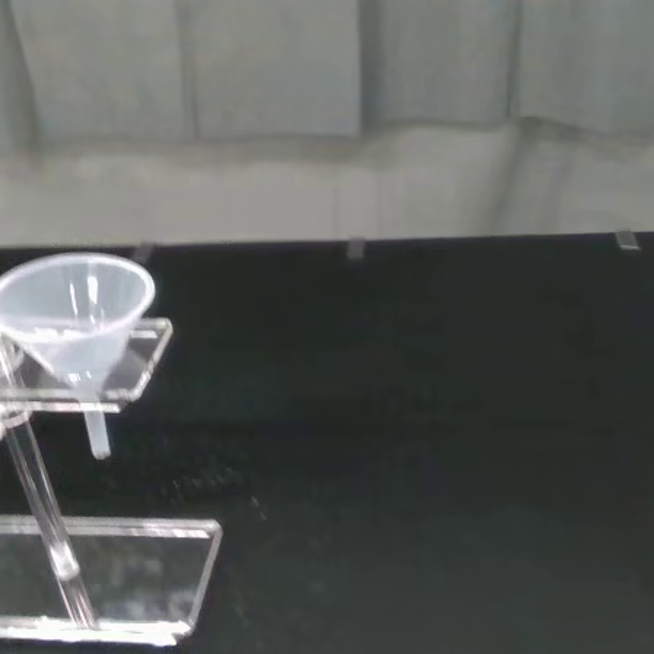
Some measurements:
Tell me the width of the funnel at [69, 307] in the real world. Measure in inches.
3.1 inches
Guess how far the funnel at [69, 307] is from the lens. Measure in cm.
52.3 centimeters
